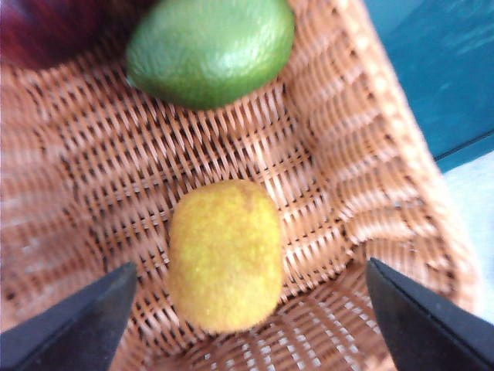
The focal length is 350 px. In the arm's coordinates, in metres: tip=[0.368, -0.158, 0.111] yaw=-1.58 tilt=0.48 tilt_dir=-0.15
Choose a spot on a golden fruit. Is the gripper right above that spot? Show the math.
Golden fruit: at (225, 253)
Spot straight below the gripper: (250, 262)
Error right in the image: about -0.011 m
Error up in the image: about 0.004 m
Image right, in the arm's axes = (cos(yaw), sin(yaw)) = (cos(-1.58), sin(-1.58)) = (-0.009, -1.000)
Image up, in the arm's axes = (-sin(yaw), cos(yaw)) = (1.000, -0.009)
Move = error right * image right + error up * image up = -0.011 * (-0.009, -1.000) + 0.004 * (1.000, -0.009) = (0.004, 0.011) m
New position = tip + move = (0.368, -0.158) + (0.004, 0.011) = (0.372, -0.147) m
Distance to move = sqrt(0.004^2 + 0.011^2) = 0.012 m
Lined up (within 0.02 m)? 0.012 < 0.02, so yes
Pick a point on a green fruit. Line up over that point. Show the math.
Green fruit: at (210, 50)
Spot straight below the gripper: (250, 262)
Error right in the image: about -0.018 m
Error up in the image: about 0.092 m
Image right, in the arm's axes = (cos(yaw), sin(yaw)) = (cos(-1.58), sin(-1.58)) = (-0.009, -1.000)
Image up, in the arm's axes = (-sin(yaw), cos(yaw)) = (1.000, -0.009)
Move = error right * image right + error up * image up = -0.018 * (-0.009, -1.000) + 0.092 * (1.000, -0.009) = (0.092, 0.017) m
New position = tip + move = (0.368, -0.158) + (0.092, 0.017) = (0.460, -0.141) m
Distance to move = sqrt(0.092^2 + 0.017^2) = 0.094 m
Already lined up (within 0.02 m)? 0.094 >= 0.02, so no
